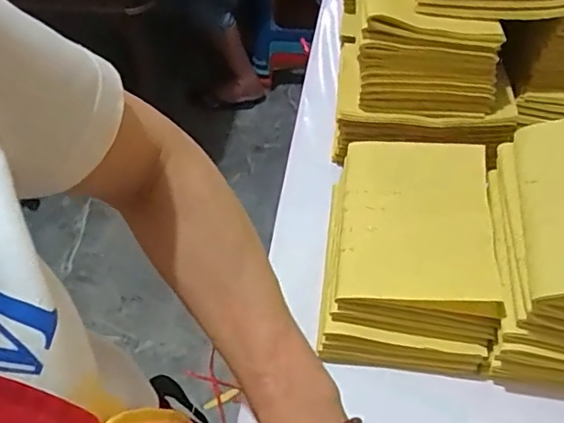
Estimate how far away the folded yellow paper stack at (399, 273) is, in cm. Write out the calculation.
Edge pixels: (410, 142), (410, 370)
Real span ≈ 18.4 cm
Span in the image = 370 − 142 = 228 px
Focal length ≈ 560 px
Distance from the camera = focal length × real span ÷ span in the image = 560 × 18.4 ÷ 228 = 45.2 cm
